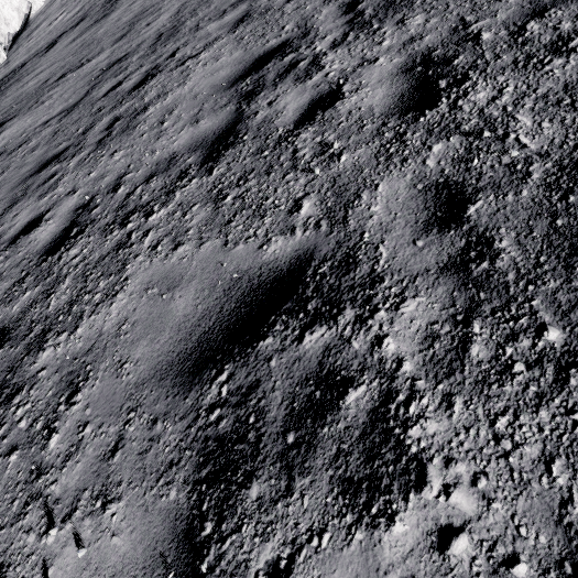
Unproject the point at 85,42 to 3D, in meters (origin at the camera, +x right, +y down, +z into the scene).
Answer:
(-7.01, -8.52, 11.88)

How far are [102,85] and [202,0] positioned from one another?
3.55 metres

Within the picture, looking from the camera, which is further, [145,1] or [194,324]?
[145,1]

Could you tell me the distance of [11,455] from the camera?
253 cm

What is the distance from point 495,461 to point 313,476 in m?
0.77

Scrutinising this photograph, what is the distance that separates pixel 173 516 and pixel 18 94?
14860 millimetres

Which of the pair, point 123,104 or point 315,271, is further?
point 123,104

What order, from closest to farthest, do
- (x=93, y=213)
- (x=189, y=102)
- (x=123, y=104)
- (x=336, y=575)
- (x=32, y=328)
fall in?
1. (x=336, y=575)
2. (x=32, y=328)
3. (x=93, y=213)
4. (x=189, y=102)
5. (x=123, y=104)

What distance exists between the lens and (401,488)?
1498 mm

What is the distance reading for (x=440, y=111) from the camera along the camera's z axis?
2.69m

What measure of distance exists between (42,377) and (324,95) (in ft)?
11.9

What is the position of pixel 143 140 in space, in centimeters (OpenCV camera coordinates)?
(-202, -208, 485)

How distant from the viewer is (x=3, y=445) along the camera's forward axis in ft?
8.58

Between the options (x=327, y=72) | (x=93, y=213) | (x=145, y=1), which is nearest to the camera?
(x=327, y=72)

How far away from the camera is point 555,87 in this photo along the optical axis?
234cm

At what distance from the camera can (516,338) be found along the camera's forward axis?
5.28 ft

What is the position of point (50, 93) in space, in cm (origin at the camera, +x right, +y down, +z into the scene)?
(-649, -535, 947)

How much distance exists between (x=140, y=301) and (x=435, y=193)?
2.37 metres

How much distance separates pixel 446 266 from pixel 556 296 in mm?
515

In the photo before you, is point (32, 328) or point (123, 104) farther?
point (123, 104)

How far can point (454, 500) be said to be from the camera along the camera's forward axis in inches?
55.3

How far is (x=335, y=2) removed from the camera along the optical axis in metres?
4.95

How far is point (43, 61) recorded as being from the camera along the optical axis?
1338 centimetres
